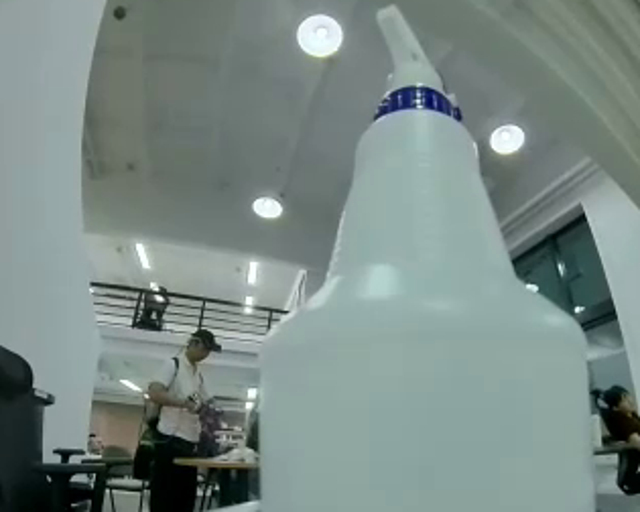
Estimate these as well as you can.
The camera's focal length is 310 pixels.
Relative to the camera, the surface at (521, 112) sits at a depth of three hundred ninety-three centimetres.
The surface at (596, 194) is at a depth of three hundred fifty-five centimetres.
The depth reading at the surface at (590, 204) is three hundred sixty centimetres.
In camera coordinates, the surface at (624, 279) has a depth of two hundred seventy-four centimetres.
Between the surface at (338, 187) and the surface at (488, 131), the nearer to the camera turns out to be the surface at (488, 131).
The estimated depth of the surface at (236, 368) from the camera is five hundred forty-three centimetres.
